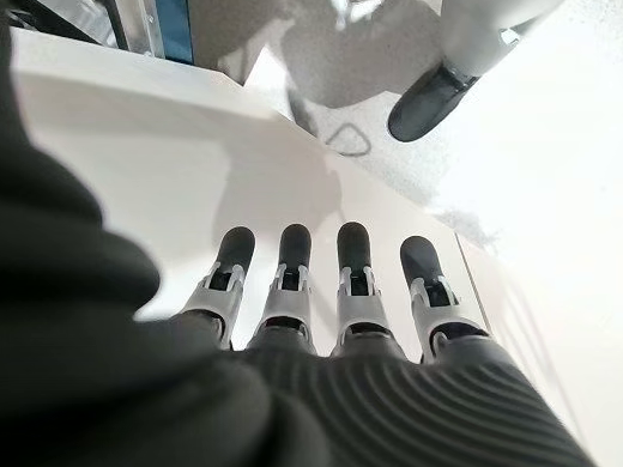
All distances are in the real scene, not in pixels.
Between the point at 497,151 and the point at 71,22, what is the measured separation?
0.587 meters

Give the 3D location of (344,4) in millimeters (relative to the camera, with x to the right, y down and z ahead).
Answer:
(43, -300, 477)

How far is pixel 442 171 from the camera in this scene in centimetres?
56.1

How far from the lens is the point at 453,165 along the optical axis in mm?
555

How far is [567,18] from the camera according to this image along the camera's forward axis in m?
0.469

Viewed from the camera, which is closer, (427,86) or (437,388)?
(437,388)

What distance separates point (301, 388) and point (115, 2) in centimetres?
40.7

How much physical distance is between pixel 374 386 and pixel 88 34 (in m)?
0.523

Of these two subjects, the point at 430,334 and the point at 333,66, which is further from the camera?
the point at 333,66

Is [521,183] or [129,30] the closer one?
[129,30]

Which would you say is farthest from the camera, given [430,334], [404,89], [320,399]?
[404,89]

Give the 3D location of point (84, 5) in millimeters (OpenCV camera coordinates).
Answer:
(-265, -267, 410)

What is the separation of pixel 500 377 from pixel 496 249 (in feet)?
1.863

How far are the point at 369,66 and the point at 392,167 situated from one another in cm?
15.3

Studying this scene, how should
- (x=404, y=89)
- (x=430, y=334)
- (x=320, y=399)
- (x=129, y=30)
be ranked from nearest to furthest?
(x=320, y=399), (x=430, y=334), (x=129, y=30), (x=404, y=89)

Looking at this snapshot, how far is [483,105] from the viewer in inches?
20.51

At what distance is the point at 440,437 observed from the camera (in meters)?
0.057

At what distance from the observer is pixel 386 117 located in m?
0.540

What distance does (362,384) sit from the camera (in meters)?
0.066

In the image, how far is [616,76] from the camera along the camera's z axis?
47.5cm

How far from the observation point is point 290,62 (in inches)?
20.73

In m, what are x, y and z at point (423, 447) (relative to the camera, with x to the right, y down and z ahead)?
(0.017, 0.033, 0.056)

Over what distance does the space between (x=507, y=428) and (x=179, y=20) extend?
438 millimetres
